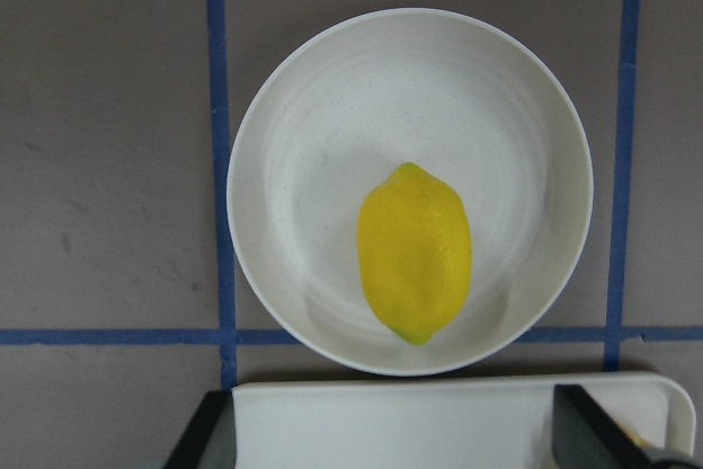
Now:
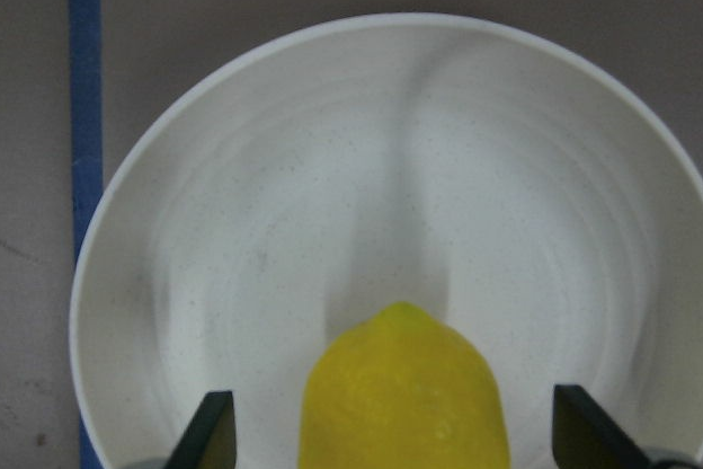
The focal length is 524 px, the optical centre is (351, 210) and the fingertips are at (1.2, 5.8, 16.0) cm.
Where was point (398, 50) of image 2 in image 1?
[393, 29]
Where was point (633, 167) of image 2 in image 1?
[527, 84]
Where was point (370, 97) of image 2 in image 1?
[379, 58]
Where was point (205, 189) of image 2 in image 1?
[291, 119]
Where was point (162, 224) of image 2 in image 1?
[268, 140]
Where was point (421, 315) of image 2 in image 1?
[418, 171]
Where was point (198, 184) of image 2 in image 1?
[287, 116]
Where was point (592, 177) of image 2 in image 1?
[506, 93]
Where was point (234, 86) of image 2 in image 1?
[308, 56]
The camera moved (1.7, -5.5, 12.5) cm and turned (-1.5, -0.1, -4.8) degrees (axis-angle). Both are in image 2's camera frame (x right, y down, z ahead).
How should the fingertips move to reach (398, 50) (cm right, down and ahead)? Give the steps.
Same point in image 1: (393, 29)
Lens distortion: small
Without the rotation = (393, 29) rotated by (1.5, 0.1, 4.8) degrees = (410, 18)
Disparity in y = 18 - 50 = -32 px
Pixels from centre = 18 - 210 = -192 px
Depth = (focal length × move down - pixels from centre × move ahead) / disparity = (524 × (-5.5) - (-192) × 12.5) / (-32) = (-2882 - (-2400)) / (-32) = -482 / (-32) = 15.1 cm
Right of the camera = (x - centre x) × depth / focal length = (398 - 351) × 15.1 / 524 = 1.4 cm
Down from the camera = (y - centre y) × depth / focal length = (50 - 210) × 15.1 / 524 = -4.6 cm
From the fingertips = (right, down, depth) - fingertips = (1.4, -4.6, 15.1) - (1.2, 5.8, 16.0) = (0.2, -10.4, -0.9) cm
Between the fingers? no
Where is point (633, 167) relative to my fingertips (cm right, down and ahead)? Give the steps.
Same point in image 1: (527, 84)
Lens distortion: small
Without the rotation = (527, 84) rotated by (1.5, 0.1, 4.8) degrees = (540, 85)
Disparity in x = 540 - 633 = -93 px
Pixels from centre = 540 - 351 = 189 px
Depth = (focal length × move right - pixels from centre × move ahead) / disparity = (524 × 1.7 - 189 × 12.5) / (-93) = (890.8 - 2362.5) / (-93) = -1471.7 / (-93) = 15.8 cm
Right of the camera = (x - centre x) × depth / focal length = (633 - 351) × 15.8 / 524 = 8.5 cm
Down from the camera = (y - centre y) × depth / focal length = (167 - 210) × 15.8 / 524 = -1.3 cm
From the fingertips = (right, down, depth) - fingertips = (8.5, -1.3, 15.8) - (1.2, 5.8, 16.0) = (7.3, -7.1, -0.2) cm
Between the fingers? no
